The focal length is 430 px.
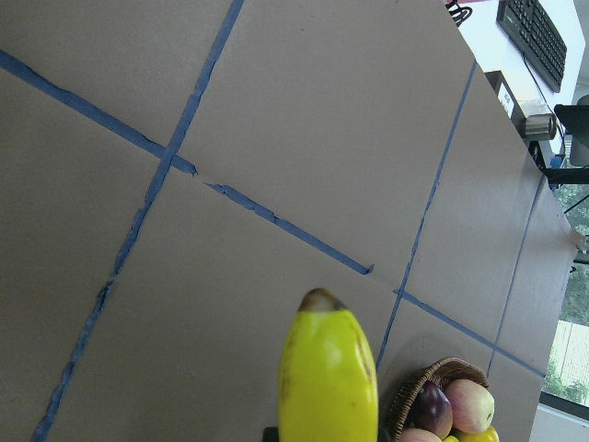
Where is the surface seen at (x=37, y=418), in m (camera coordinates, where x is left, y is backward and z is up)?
(0.171, -0.283, -0.130)

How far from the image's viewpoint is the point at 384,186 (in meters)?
0.457

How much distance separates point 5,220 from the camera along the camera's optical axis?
0.269 m

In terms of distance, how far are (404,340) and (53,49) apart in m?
0.428

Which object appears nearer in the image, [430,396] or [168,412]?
[168,412]

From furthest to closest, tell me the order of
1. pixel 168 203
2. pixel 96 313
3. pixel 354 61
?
pixel 354 61 > pixel 168 203 > pixel 96 313

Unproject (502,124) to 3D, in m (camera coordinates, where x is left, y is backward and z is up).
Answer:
(-0.286, -0.588, 0.136)

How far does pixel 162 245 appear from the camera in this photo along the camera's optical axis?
32.5 centimetres

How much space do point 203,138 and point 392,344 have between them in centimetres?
30.2

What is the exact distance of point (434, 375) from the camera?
51.8 cm

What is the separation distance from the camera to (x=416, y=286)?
19.40 inches

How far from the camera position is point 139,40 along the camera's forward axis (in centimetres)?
31.0

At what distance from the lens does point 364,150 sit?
0.439 m

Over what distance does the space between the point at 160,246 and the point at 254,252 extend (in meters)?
0.082

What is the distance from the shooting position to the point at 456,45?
51.7cm

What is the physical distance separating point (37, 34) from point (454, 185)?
0.447 meters

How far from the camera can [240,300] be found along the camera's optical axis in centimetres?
36.5

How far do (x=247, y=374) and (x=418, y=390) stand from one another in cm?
22.7

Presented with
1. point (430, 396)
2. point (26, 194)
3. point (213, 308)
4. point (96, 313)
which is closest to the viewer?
point (26, 194)

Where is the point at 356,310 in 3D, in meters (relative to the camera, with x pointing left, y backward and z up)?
(-0.063, -0.441, -0.090)

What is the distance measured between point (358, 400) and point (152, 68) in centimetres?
26.9

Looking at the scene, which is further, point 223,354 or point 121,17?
point 223,354

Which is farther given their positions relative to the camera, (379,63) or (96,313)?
(379,63)
